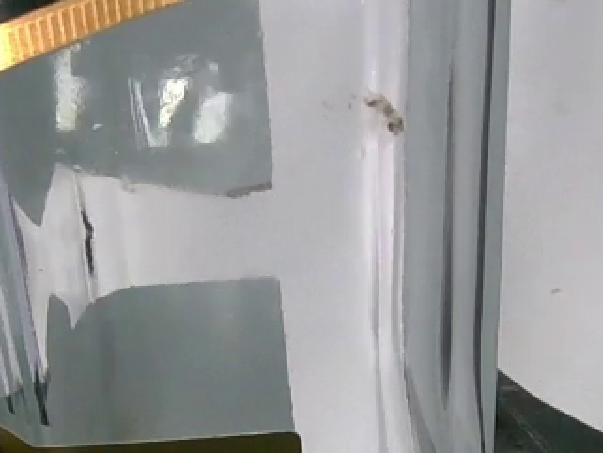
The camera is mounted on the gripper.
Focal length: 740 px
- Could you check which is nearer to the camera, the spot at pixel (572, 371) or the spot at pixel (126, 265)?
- the spot at pixel (126, 265)
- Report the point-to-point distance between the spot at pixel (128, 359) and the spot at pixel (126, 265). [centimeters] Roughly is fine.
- 1 centimetre
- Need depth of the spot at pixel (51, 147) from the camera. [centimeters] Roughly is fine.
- 8 centimetres
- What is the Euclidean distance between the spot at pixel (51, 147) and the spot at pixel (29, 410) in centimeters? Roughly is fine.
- 3 centimetres
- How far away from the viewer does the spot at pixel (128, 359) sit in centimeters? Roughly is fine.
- 8 centimetres
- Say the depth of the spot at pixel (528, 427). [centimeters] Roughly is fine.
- 10 centimetres
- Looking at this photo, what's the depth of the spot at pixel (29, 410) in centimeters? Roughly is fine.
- 9 centimetres
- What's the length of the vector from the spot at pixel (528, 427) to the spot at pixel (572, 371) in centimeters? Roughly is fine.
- 24 centimetres
